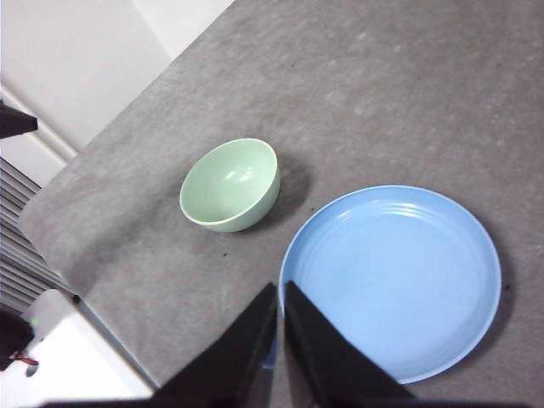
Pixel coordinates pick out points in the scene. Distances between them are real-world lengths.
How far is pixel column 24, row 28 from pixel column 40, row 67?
Roughly 12.2 cm.
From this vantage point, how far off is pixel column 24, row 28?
About 116.1 cm.
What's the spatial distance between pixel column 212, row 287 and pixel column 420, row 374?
Looks like 24.2 cm.
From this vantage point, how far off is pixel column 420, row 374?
30.3 cm from the camera.
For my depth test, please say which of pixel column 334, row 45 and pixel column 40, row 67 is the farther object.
The more distant is pixel column 40, row 67.
